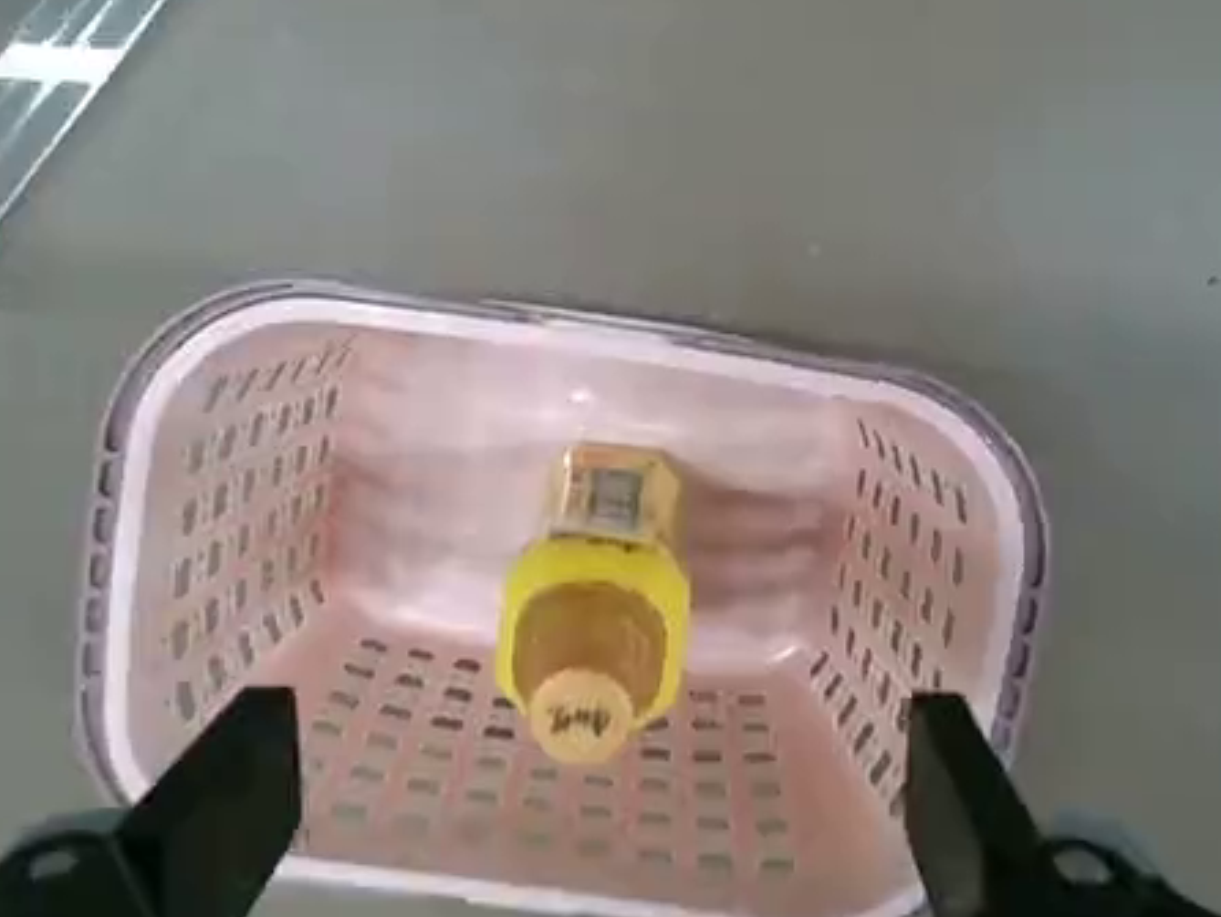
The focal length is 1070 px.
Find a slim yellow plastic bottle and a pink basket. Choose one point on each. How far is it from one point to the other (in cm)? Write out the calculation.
Slim yellow plastic bottle: pixel (595, 606), depth ≈ 32.2 cm
Pink basket: pixel (327, 458), depth ≈ 48.0 cm
Gap across the image ≈ 13.5 cm
Depth gap = 48.0 - 32.2 = 15.8 cm
Distance = sqrt(gap across the image^2 + depth gap^2) = sqrt(13.5^2 + 15.8^2) = 20.8 cm
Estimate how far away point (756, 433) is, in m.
0.499
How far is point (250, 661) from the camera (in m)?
0.416
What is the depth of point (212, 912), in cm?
11.5
